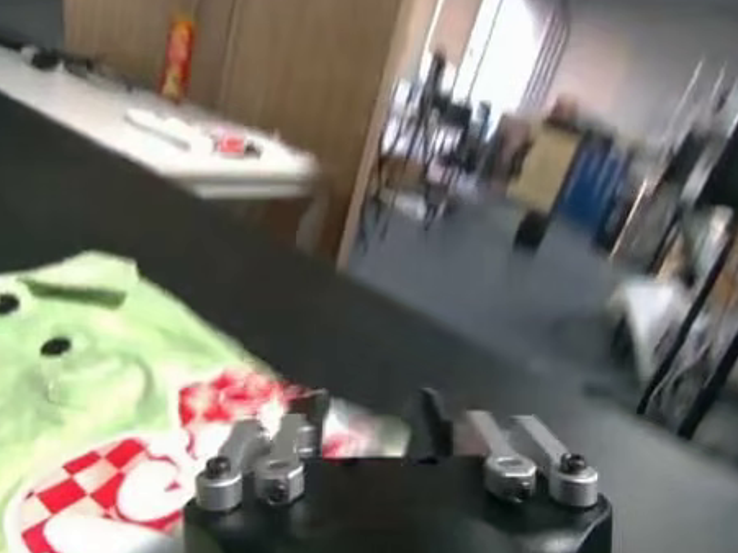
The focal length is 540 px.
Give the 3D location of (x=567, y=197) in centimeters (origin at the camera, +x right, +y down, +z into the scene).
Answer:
(258.6, -103.7, 712.4)

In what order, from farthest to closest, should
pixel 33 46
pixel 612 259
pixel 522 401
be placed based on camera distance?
pixel 612 259, pixel 33 46, pixel 522 401

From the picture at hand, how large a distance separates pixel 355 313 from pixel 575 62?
7.20 metres

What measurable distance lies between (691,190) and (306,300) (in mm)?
2648

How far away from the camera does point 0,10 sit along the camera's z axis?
1.34 m

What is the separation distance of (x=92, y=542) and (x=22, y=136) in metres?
0.69

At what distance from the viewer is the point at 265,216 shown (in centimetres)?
126.3

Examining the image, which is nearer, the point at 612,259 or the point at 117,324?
the point at 117,324

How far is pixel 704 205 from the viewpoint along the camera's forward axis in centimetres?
191.9

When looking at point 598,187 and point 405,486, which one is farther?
point 598,187

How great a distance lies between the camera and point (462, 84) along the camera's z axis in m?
6.75

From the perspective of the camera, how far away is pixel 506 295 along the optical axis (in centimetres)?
353.3

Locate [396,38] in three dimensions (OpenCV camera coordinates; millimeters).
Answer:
(49, -425, 963)

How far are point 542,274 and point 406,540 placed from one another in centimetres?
443.3

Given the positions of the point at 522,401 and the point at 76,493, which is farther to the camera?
the point at 522,401

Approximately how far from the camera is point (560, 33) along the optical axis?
6630 mm

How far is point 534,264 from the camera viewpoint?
14.942 feet

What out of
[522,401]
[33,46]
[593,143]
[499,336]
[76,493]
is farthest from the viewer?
[593,143]

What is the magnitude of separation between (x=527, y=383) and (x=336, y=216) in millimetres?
819

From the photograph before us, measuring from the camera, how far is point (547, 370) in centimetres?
258.4

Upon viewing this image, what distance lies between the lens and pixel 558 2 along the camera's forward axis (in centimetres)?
650.0

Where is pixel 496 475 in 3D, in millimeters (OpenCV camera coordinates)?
(35, 55, 150)

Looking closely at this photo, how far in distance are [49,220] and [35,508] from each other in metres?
0.37
